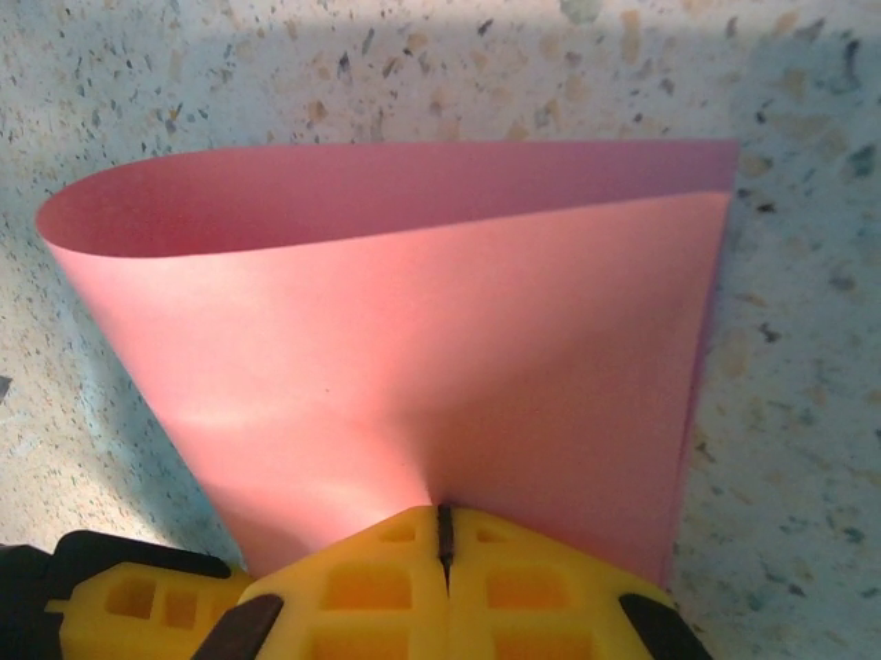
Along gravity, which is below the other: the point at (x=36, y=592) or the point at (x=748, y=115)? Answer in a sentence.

The point at (x=748, y=115) is lower.

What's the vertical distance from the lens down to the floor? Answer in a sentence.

It's 2.5 inches up.

